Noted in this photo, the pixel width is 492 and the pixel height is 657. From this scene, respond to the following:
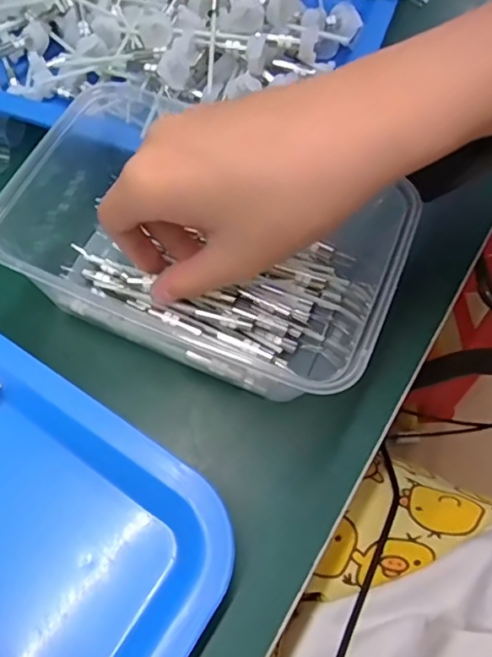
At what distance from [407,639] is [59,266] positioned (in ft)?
1.113

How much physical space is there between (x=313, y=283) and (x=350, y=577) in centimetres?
23.7

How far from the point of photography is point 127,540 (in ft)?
0.739

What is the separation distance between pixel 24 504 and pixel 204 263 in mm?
133

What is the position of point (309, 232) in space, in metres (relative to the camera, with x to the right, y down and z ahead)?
(0.020, -0.033, 0.199)

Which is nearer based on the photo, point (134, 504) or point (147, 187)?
point (147, 187)

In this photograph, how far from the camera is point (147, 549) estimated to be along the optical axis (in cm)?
22.3

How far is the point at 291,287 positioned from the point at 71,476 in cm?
14.1

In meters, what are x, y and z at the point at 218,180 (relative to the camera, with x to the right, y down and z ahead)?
(-0.011, -0.051, 0.193)

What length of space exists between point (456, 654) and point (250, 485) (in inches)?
8.26

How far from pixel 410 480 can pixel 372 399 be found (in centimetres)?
20.9

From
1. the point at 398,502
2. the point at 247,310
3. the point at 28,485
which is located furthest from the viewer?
the point at 398,502

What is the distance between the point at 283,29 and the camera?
321 millimetres

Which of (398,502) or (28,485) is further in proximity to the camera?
(398,502)

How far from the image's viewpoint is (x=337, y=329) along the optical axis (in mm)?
280

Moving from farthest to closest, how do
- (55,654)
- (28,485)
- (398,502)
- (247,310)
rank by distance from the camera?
1. (398,502)
2. (247,310)
3. (28,485)
4. (55,654)

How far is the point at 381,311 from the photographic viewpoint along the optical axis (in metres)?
0.219

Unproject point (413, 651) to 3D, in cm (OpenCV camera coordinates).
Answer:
(11.0, 22.2, 37.9)

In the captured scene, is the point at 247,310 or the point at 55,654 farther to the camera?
the point at 247,310

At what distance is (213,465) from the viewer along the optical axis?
0.249m

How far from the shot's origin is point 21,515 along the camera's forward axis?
0.228m

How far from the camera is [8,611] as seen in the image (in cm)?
20.8

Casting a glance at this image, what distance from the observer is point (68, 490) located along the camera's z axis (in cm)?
23.4
